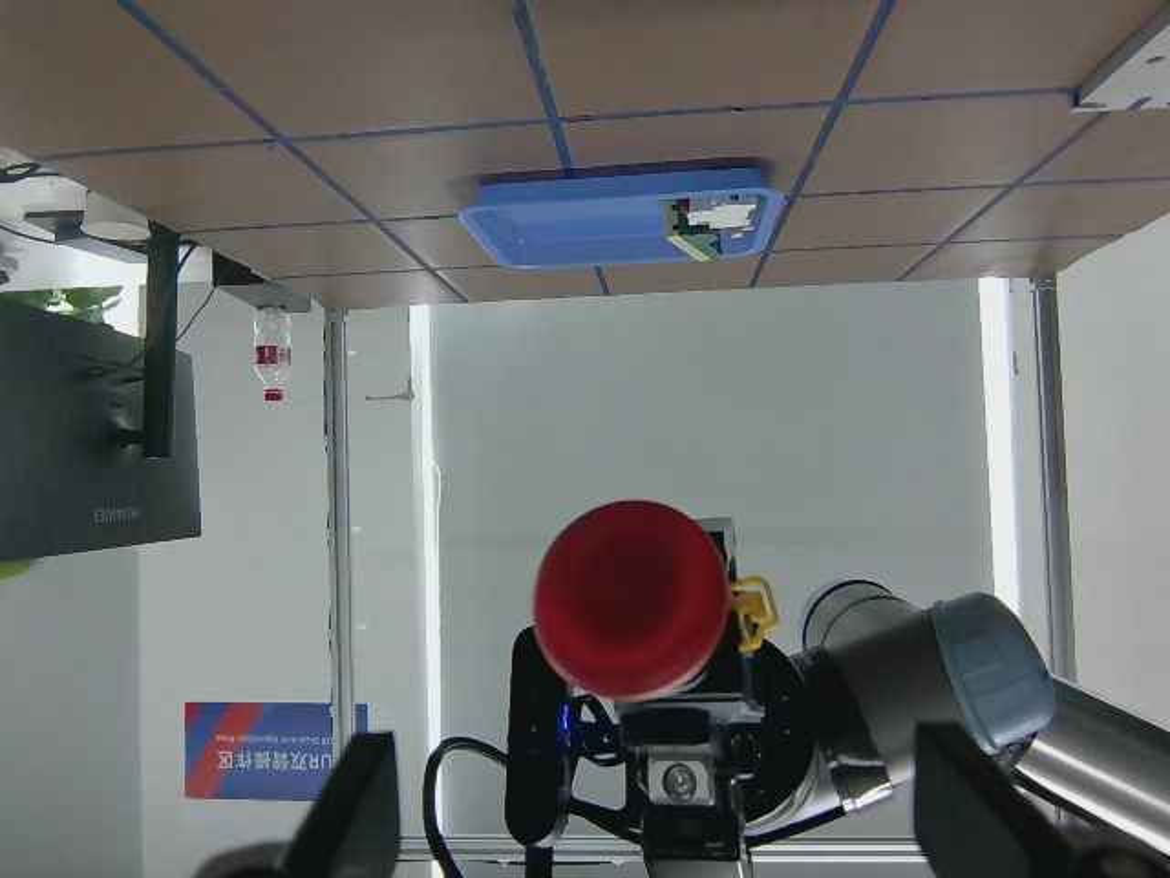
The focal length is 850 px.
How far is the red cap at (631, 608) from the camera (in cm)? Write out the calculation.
True size ≈ 5.0 cm
Endpoints: (625, 502), (637, 699)
Size in the image = √((637 − 625)² + (699 − 502)²) = 197 px
Depth = focal length × true size ÷ size in the image = 850 × 5.0 ÷ 197 = 21.6 cm
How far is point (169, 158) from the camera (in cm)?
76.6
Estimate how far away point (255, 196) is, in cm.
87.9
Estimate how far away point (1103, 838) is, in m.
0.528
